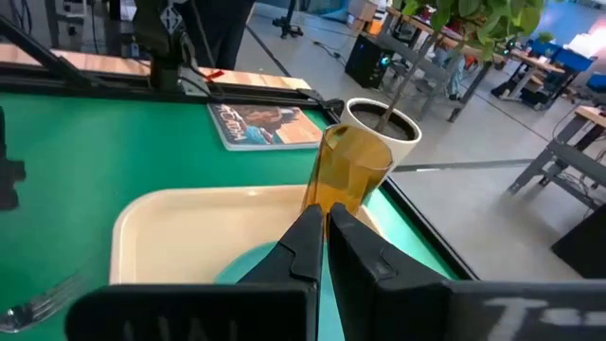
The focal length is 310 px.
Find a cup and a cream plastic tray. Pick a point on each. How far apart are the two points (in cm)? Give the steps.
Cup: at (352, 166), depth: about 33.4 cm
Cream plastic tray: at (186, 230), depth: about 38.1 cm
Gap in the image plane: about 21.3 cm
Depth gap = 38.1 - 33.4 = 4.7 cm
Straight-line distance = sqrt(gap in the image plane^2 + depth gap^2) = sqrt(21.3^2 + 4.7^2) = 21.8 cm
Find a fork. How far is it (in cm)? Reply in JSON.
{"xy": [30, 313], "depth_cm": 27.0}
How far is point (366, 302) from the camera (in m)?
0.063
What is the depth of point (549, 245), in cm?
207.0
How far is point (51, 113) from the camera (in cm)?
47.0
